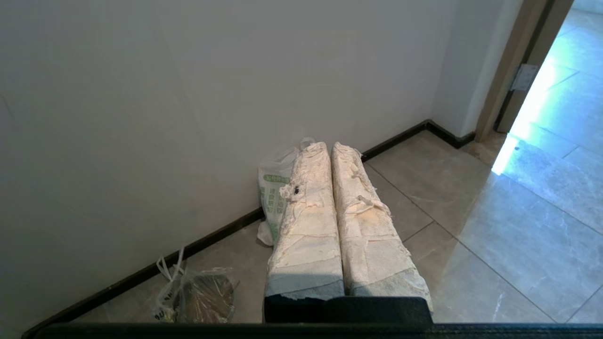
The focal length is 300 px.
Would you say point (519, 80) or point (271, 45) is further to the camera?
point (519, 80)

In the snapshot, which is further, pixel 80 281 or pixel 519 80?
pixel 519 80

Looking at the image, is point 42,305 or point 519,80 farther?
point 519,80

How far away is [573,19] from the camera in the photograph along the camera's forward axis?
2.091 metres

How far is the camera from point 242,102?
0.812 meters

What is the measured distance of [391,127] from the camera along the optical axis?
4.096ft

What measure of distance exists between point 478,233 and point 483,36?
0.658 m

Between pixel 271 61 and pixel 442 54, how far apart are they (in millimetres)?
725

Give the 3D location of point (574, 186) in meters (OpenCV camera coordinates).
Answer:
(0.991, 0.051, 1.092)

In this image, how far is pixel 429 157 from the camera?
4.132 feet

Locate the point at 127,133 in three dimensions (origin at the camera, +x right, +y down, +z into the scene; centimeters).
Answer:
(-39.8, -9.0, 69.6)

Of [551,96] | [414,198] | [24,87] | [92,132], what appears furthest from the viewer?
[551,96]

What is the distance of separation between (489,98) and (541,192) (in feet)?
1.288

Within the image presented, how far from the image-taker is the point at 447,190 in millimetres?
1126

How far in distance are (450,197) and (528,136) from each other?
54.1cm

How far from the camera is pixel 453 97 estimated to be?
1206 millimetres

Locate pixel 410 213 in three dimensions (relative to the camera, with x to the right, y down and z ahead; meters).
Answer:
(0.381, 0.148, 1.069)

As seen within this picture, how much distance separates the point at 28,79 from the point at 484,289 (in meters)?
1.177

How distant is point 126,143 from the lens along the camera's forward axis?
0.708 metres

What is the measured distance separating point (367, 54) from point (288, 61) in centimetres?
28.6

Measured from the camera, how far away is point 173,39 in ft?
2.088

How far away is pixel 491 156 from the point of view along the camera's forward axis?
48.48 inches

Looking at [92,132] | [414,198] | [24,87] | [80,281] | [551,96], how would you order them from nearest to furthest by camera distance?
[24,87] → [92,132] → [80,281] → [414,198] → [551,96]
